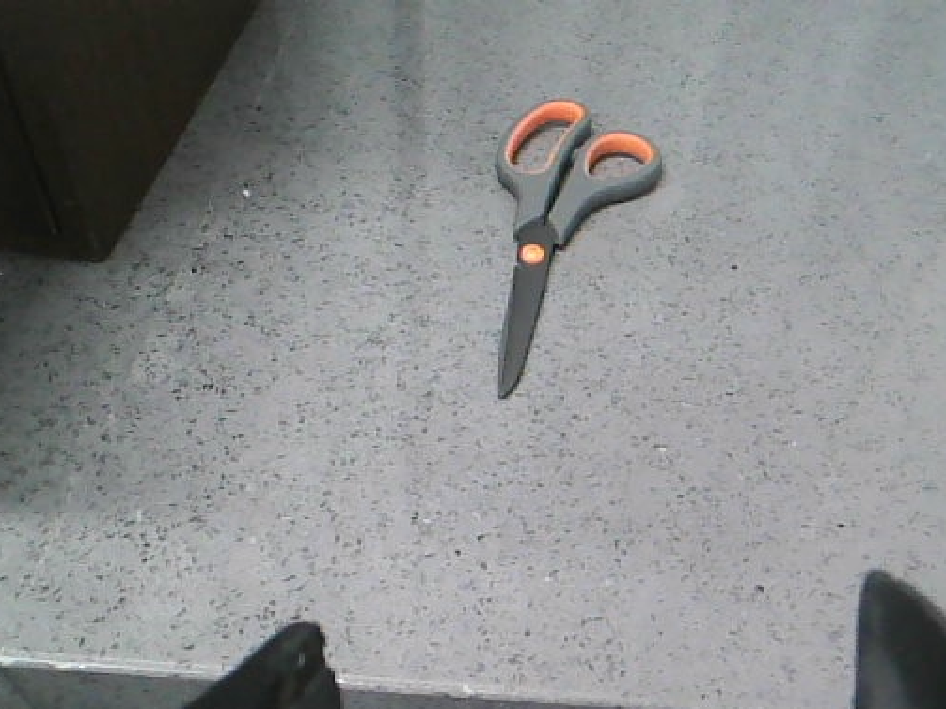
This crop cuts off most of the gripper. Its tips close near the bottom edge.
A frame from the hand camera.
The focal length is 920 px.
For a straight-on approach to the scissors at (559, 192), what lateral and vertical repositioning does the gripper need first, in centimetres?
The move is 1.8cm to the left and 2.2cm up.

